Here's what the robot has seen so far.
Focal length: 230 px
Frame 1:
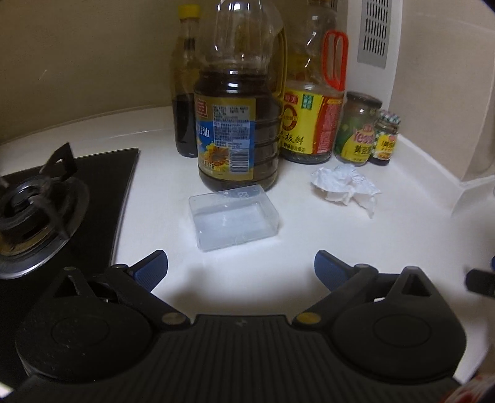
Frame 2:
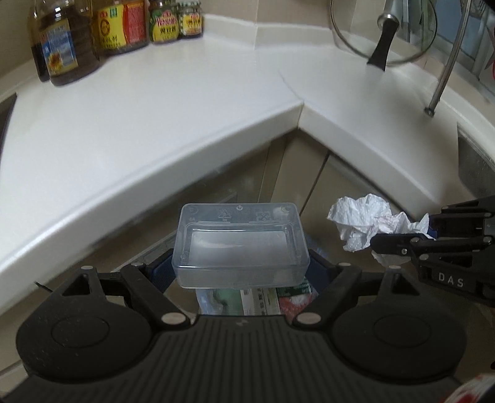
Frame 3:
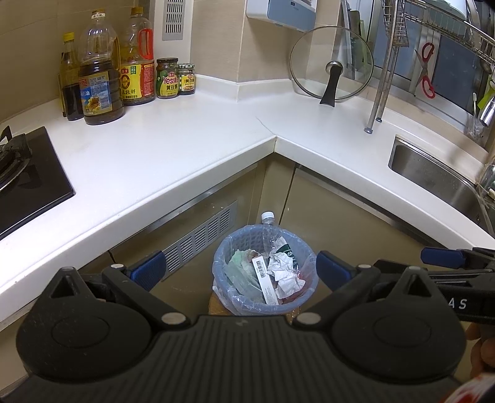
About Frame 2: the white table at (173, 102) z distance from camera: 24.9 centimeters
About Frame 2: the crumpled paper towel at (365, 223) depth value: 16.8 centimeters
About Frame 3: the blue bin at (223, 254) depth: 52.2 centimeters
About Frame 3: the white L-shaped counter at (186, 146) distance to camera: 39.7 centimeters
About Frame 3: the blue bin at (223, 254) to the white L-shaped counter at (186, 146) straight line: 26.2 centimeters
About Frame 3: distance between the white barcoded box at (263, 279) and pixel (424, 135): 79.8 centimeters
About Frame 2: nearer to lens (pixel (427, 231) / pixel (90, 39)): pixel (427, 231)
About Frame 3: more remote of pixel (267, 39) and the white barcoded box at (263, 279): pixel (267, 39)
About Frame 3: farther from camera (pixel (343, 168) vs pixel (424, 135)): pixel (424, 135)
